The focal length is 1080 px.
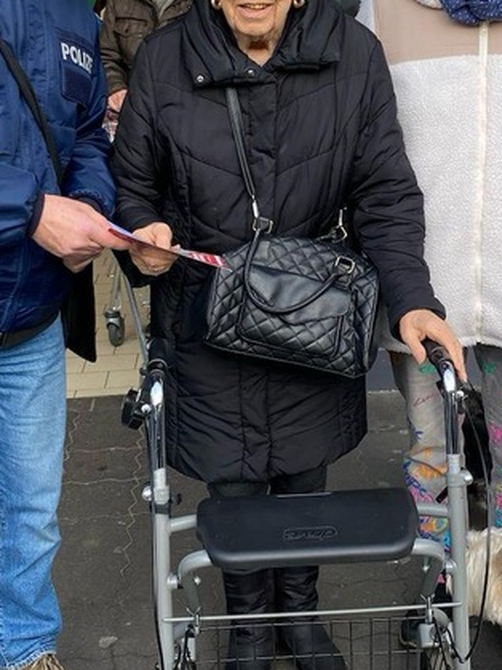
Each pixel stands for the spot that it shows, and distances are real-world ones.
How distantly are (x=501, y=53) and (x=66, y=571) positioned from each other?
7.35 ft

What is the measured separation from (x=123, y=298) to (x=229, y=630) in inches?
127

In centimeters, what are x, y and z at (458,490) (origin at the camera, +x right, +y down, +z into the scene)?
(40, 30, 209)

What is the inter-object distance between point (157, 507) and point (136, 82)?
1016mm

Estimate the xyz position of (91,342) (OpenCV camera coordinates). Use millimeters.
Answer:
(-410, 17, 2822)

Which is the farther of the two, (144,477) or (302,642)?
(144,477)

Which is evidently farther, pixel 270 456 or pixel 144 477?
pixel 144 477

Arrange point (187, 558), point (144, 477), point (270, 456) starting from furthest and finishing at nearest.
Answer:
point (144, 477) → point (270, 456) → point (187, 558)

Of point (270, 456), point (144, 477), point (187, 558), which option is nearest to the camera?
point (187, 558)

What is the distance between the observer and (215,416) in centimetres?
264

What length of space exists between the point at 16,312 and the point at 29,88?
0.50 m

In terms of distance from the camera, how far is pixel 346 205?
2651mm

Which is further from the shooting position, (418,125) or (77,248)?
(418,125)

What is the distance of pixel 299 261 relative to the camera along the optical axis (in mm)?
2426

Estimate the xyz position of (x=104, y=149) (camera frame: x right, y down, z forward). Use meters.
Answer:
(-0.36, -0.46, 2.65)

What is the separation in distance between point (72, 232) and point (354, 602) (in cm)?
176

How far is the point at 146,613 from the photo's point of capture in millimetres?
3470

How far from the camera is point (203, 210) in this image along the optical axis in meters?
2.51

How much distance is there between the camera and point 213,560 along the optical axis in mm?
2028

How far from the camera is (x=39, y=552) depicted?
2.83m

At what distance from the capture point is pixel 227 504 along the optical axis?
7.20 feet

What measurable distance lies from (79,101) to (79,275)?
440mm

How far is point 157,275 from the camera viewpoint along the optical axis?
258 cm
